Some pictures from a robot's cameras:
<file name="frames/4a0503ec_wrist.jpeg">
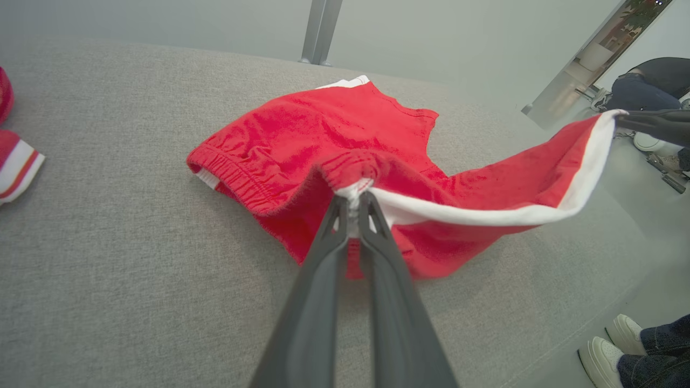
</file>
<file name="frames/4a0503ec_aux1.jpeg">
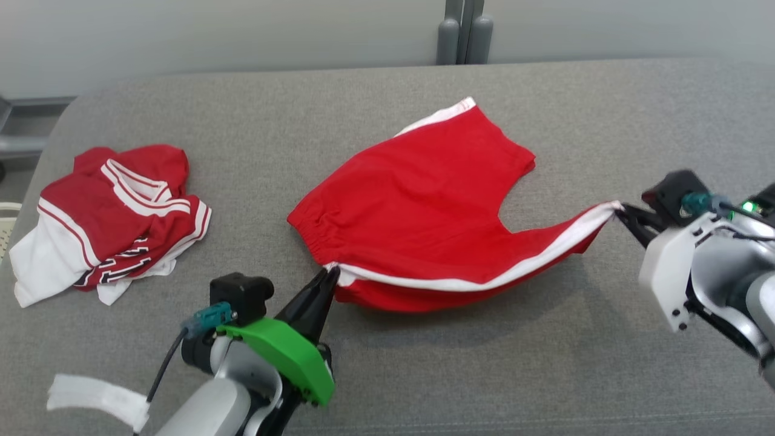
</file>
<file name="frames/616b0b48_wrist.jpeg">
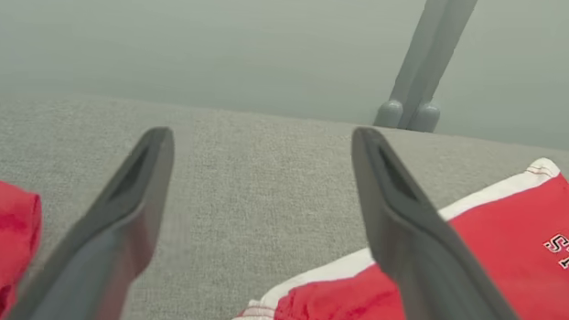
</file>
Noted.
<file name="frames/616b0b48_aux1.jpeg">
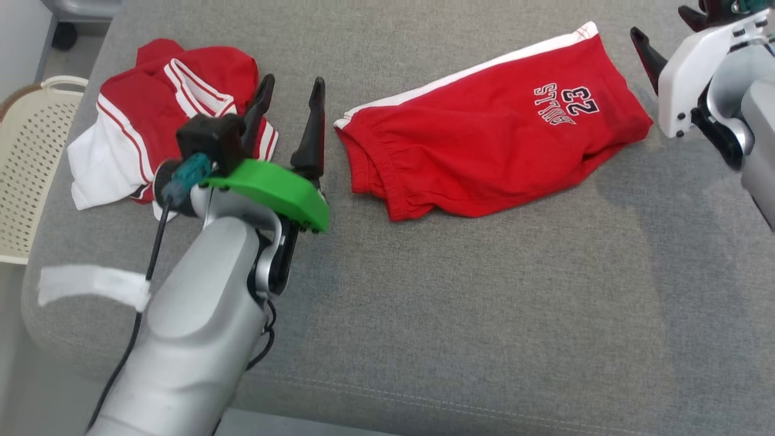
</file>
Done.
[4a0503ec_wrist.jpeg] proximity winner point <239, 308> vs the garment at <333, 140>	Point <239, 308>.
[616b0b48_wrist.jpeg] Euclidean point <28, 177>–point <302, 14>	46.2 cm.
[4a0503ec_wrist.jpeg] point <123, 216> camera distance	18.1 cm.
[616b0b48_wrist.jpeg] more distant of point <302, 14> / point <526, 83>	Point <526, 83>.
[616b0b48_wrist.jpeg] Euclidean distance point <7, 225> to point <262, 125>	22.6 cm.
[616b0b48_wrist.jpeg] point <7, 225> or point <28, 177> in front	Point <7, 225>.
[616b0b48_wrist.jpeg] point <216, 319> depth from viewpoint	23.4 cm.
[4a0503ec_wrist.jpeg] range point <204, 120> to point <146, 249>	14.1 cm.
